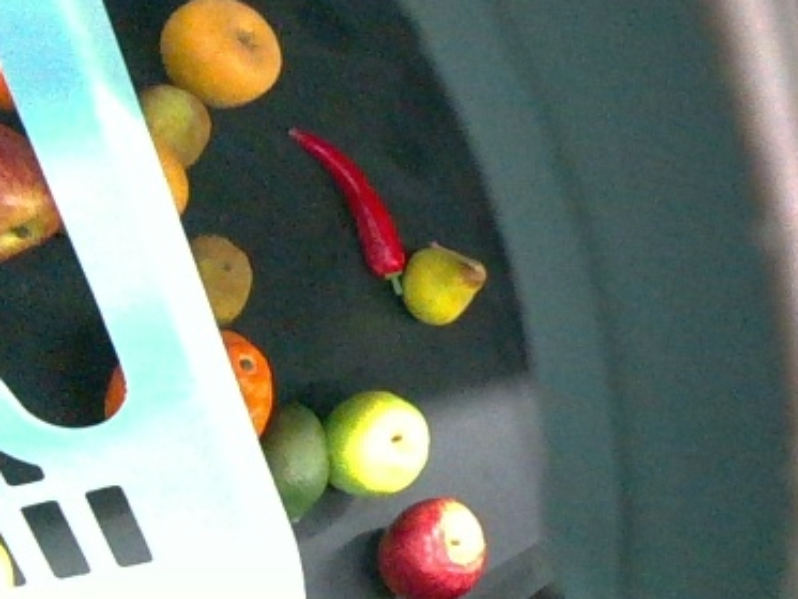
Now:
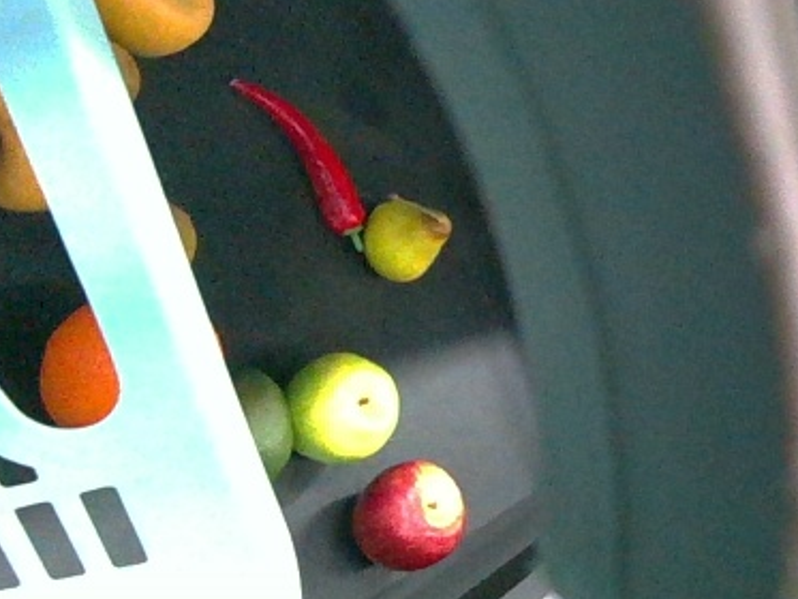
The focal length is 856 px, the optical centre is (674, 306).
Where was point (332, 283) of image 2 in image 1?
[372, 324]
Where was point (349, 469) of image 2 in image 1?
[378, 503]
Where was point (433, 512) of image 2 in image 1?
[455, 548]
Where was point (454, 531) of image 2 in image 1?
[474, 568]
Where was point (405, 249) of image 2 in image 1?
[441, 294]
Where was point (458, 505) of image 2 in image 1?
[480, 544]
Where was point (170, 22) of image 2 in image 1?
[240, 76]
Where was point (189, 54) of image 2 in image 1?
[255, 105]
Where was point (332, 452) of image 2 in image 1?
[364, 486]
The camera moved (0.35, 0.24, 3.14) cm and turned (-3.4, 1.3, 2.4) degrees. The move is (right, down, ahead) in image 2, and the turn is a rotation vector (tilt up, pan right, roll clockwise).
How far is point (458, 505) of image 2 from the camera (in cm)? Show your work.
Match in image 1: (480, 544)
Lens distortion: small
With the camera's turn undone = (480, 544) rotated by (3.4, -1.3, -2.4) degrees = (472, 499)
Parallax in x = 472 − 458 = 14 px
Pixels from centre = 472 − 674 = -202 px
Depth = (focal length × move right − pixels from centre × move ahead) ÷ parallax = (856 × 0.35 − (-202) × 3.14) ÷ 14 = (299.6 − (-634.28)) ÷ 14 = 933.88 ÷ 14 = 66.7 cm
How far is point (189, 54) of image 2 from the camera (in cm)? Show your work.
Match in image 1: (255, 105)
Lens distortion: small
With the camera's turn undone = (255, 105) rotated by (3.4, -1.3, -2.4) degrees = (215, 67)
Parallax in x = 215 − 189 = 26 px
Pixels from centre = 215 − 674 = -459 px
Depth = (focal length × move right − pixels from centre × move ahead) ÷ parallax = (856 × 0.35 − (-459) × 3.14) ÷ 26 = (299.6 − (-1441.26)) ÷ 26 = 1740.86 ÷ 26 = 67.0 cm
